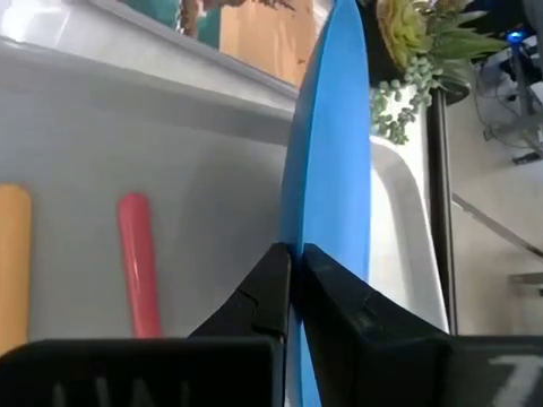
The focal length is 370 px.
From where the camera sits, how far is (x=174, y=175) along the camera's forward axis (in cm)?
24.6

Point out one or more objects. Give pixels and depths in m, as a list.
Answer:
- fork (139,266): 0.214 m
- spoon (8,271): 0.172 m

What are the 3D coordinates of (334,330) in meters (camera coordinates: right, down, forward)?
(0.012, 0.023, 0.068)

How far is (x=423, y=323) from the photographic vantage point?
63mm

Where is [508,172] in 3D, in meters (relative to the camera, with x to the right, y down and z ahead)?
(2.094, -0.275, 3.242)

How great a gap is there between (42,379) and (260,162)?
0.872 feet

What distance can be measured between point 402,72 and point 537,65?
12.380 ft

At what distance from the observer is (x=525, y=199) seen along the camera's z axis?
3348 millimetres

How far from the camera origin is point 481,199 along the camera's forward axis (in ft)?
9.125

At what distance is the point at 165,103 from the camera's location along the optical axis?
0.804 feet

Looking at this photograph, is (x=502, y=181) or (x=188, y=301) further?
(x=502, y=181)

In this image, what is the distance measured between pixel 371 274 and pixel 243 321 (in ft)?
1.026

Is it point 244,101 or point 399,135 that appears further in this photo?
point 399,135

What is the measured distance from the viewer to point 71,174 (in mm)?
206

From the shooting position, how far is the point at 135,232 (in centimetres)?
21.6

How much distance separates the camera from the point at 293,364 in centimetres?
9.7

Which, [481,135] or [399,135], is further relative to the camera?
[481,135]

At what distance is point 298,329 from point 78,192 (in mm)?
164
